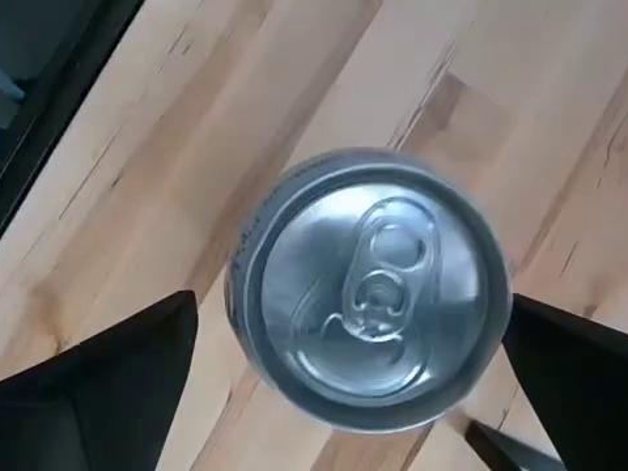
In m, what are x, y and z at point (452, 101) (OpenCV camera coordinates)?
(0.068, -0.066, 0.208)

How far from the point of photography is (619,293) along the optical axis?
217 millimetres

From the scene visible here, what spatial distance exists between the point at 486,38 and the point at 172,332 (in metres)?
0.203

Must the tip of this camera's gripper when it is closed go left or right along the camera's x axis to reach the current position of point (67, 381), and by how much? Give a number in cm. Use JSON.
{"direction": "left", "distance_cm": 4.8}

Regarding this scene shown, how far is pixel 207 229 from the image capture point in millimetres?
201

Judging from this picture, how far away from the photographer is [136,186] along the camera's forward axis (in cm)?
19.8

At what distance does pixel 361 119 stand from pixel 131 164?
111mm

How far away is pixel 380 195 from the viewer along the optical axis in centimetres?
8.7

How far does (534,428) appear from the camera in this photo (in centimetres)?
21.7

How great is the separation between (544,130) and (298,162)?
125 millimetres

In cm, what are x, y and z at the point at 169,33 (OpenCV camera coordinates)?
(-6.8, -9.5, 19.7)

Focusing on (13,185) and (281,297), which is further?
(13,185)

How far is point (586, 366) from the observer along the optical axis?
0.251 ft

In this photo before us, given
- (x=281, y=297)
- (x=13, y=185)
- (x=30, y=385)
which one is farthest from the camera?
(x=13, y=185)

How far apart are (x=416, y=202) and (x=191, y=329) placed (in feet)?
0.199

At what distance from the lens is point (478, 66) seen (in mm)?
208

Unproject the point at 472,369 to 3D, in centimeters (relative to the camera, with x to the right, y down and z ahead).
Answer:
(3.4, 2.9, 9.0)

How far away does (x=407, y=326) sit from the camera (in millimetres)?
89

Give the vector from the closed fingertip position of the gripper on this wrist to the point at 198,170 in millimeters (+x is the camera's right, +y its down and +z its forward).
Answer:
(-66, -49, 91)

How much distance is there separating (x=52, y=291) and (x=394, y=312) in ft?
0.579

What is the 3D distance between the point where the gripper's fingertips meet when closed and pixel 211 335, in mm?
116

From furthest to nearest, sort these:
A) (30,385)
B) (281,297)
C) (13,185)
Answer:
(13,185), (281,297), (30,385)

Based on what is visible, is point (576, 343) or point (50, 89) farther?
point (50, 89)

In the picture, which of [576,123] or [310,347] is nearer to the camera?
[310,347]

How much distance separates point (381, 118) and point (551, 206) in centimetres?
9.8

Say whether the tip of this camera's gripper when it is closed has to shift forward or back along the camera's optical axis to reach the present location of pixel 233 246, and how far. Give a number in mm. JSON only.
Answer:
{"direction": "forward", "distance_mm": 93}

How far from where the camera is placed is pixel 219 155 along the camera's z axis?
201mm
